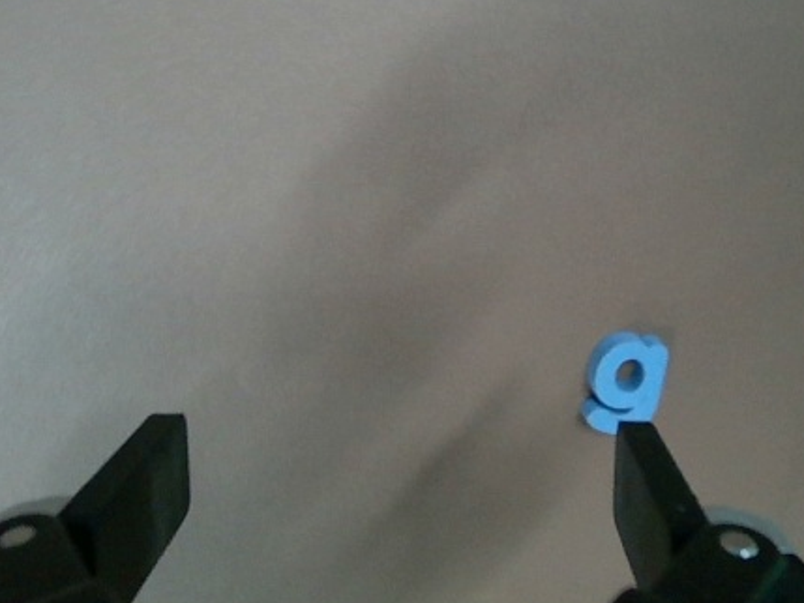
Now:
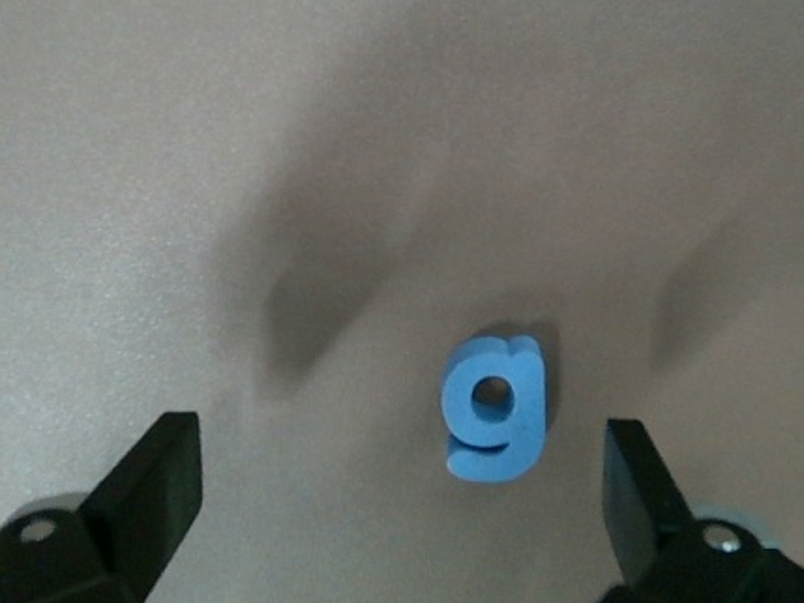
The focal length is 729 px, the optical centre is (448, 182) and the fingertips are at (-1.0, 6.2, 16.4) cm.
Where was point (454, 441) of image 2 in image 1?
[597, 403]
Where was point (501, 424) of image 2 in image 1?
[631, 393]
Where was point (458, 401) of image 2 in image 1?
[607, 374]
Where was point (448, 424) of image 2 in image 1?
[596, 390]
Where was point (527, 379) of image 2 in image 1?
[655, 365]
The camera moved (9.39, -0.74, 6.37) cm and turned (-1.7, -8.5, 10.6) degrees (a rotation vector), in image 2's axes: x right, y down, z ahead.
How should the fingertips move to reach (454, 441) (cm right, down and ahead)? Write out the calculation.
In image 1: (597, 403)
Lens distortion: small
Without the rotation = (597, 403) rotated by (1.7, 8.5, -10.6) degrees = (750, 347)
Parallax in x = 750 - 454 = 296 px
Pixels from centre = 750 - 448 = 302 px
Depth = (focal length · move right - pixels from centre · move ahead) / parallax = (729 · 9.39 - 302 · 6.37) / 296 = (6845.31 - 1923.74) / 296 = 4921.57 / 296 = 16.6 cm
Right of the camera = (x - centre x) · depth / focal length = (454 - 448) · 16.6 / 729 = 0.1 cm
Down from the camera = (y - centre y) · depth / focal length = (441 - 182) · 16.6 / 729 = 5.9 cm
From the fingertips = (right, down, depth) - fingertips = (0.1, 5.9, 16.6) - (-1.0, 6.2, 16.4) = (1.1, -0.3, 0.2) cm
Between the fingers? yes
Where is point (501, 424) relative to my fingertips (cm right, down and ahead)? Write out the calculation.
In image 1: (631, 393)
Lens distortion: small
Without the rotation = (631, 393) rotated by (1.7, 8.5, -10.6) degrees = (785, 331)
Parallax in x = 785 - 501 = 284 px
Pixels from centre = 785 - 448 = 337 px
Depth = (focal length · move right - pixels from centre · move ahead) / parallax = (729 · 9.39 - 337 · 6.37) / 284 = (6845.31 - 2146.69) / 284 = 4698.62 / 284 = 16.5 cm
Right of the camera = (x - centre x) · depth / focal length = (501 - 448) · 16.5 / 729 = 1.2 cm
Down from the camera = (y - centre y) · depth / focal length = (424 - 182) · 16.5 / 729 = 5.5 cm
From the fingertips = (right, down, depth) - fingertips = (1.2, 5.5, 16.5) - (-1.0, 6.2, 16.4) = (2.2, -0.7, 0.1) cm
Between the fingers? maybe
